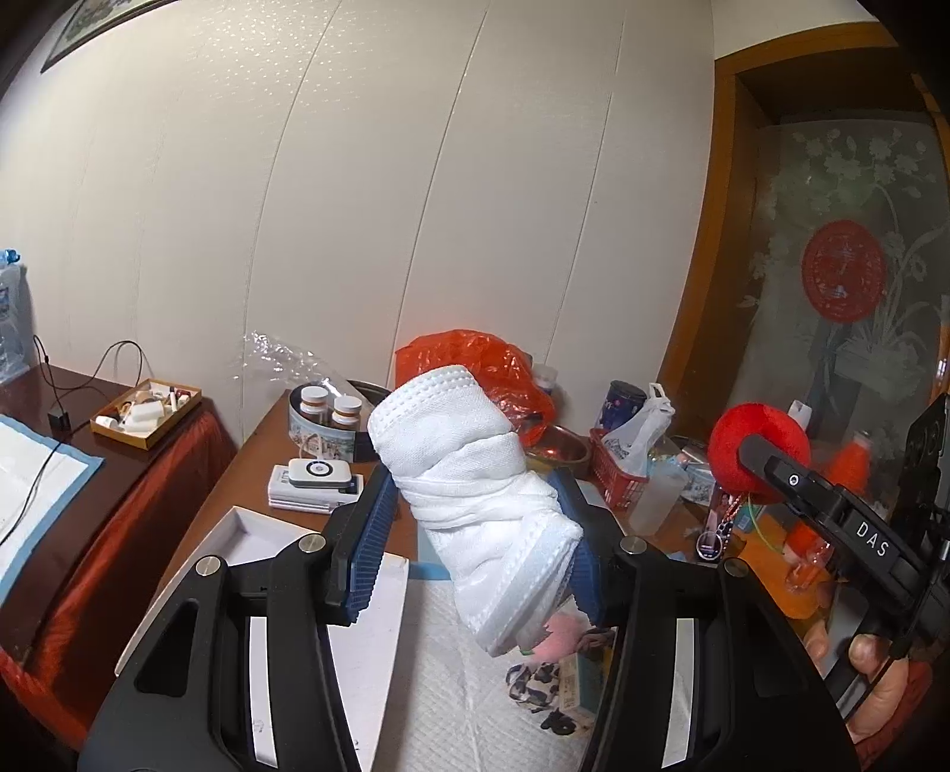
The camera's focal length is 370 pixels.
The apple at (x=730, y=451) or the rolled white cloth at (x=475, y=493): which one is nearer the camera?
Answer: the rolled white cloth
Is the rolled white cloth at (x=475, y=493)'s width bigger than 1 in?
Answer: yes
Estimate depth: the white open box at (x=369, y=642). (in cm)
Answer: about 32.2 cm
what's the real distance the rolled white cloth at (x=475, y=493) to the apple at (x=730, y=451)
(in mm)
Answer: about 148 mm
